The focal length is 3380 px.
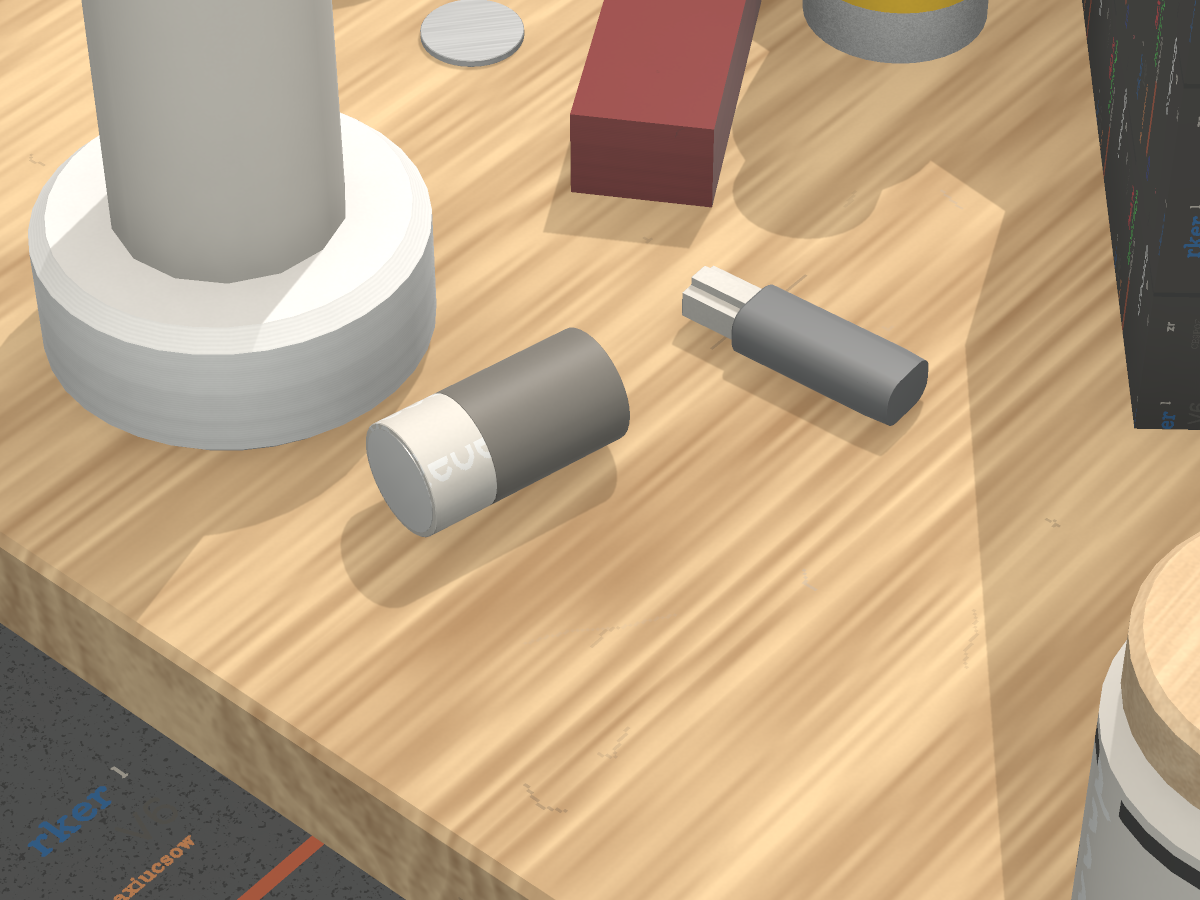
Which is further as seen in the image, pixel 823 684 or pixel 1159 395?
pixel 1159 395

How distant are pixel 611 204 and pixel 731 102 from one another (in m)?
0.040

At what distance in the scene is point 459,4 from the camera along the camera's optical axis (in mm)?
835

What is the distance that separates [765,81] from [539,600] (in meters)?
0.181

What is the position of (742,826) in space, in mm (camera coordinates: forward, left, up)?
(645, -27, -72)

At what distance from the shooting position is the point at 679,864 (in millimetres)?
639

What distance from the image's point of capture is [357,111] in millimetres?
807

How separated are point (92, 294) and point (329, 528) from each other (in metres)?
0.070

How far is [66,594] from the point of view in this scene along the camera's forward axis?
0.695m

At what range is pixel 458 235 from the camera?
773 mm

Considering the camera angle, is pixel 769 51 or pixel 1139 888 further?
pixel 769 51

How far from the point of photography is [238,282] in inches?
27.87

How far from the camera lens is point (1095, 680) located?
2.206 ft

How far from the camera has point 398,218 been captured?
72.3 cm

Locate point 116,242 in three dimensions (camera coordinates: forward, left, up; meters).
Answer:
(0.717, 0.103, 0.044)

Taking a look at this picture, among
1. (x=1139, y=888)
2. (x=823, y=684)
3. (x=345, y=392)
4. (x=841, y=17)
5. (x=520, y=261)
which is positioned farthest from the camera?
(x=841, y=17)

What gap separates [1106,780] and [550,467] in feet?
0.687
